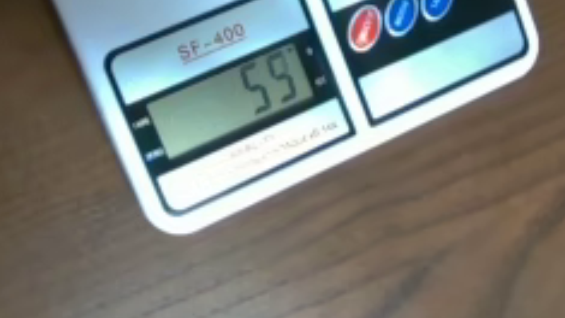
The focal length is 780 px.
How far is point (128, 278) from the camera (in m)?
0.253
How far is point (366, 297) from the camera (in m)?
0.271
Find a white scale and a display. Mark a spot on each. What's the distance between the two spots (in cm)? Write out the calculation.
White scale: at (287, 27), depth ≈ 25.3 cm
Display: at (251, 90), depth ≈ 25.0 cm
Offset in the image plane ≈ 2.3 cm
Depth offset = 25.3 − 25.0 = 0.3 cm
Straight-line distance = √(offset in the image plane² + depth offset²) = √(2.3² + 0.3²) = 2.3 cm
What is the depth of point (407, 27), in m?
0.265
